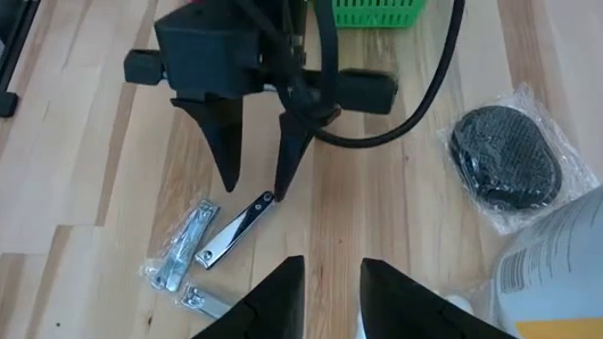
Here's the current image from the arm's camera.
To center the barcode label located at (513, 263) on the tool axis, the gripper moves 0.13 metres to the right and 0.06 metres down.
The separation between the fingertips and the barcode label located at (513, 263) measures 0.18 metres.
